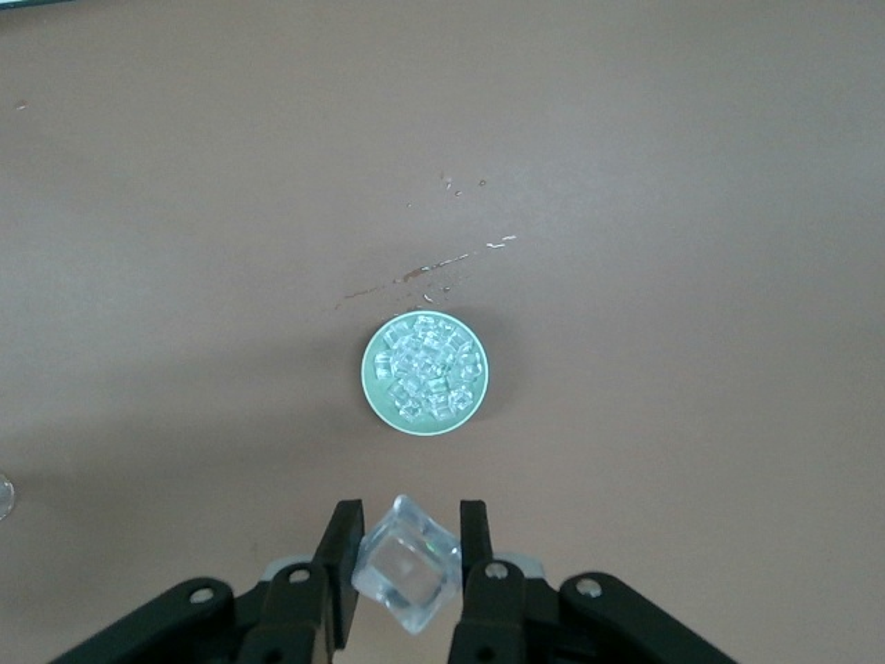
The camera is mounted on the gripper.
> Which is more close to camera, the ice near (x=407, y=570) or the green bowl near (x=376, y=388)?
The ice.
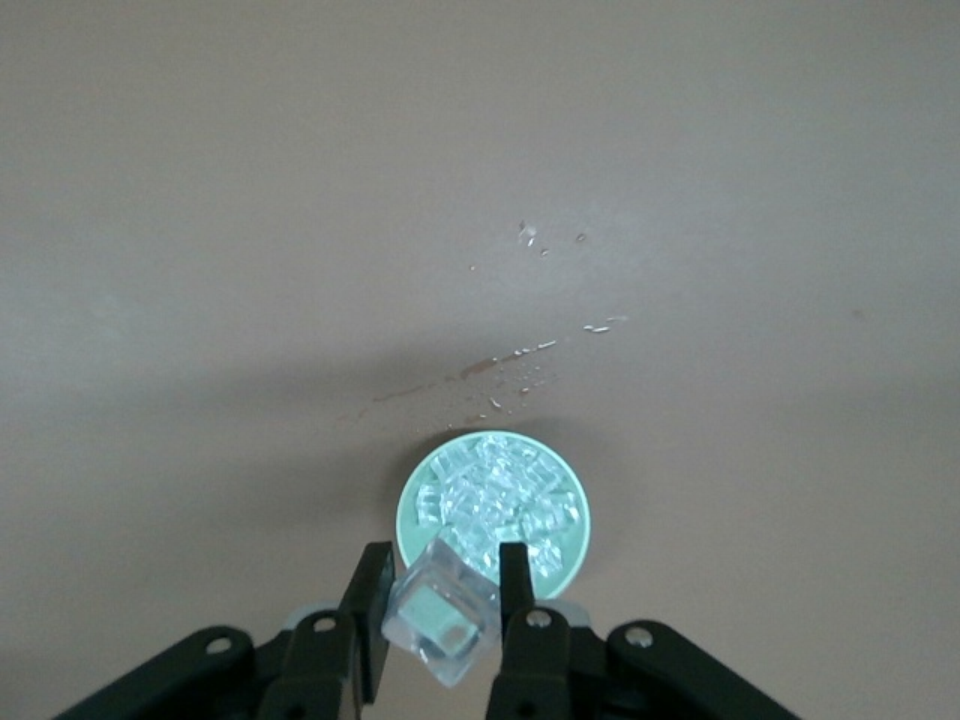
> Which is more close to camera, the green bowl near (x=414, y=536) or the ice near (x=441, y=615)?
The ice.
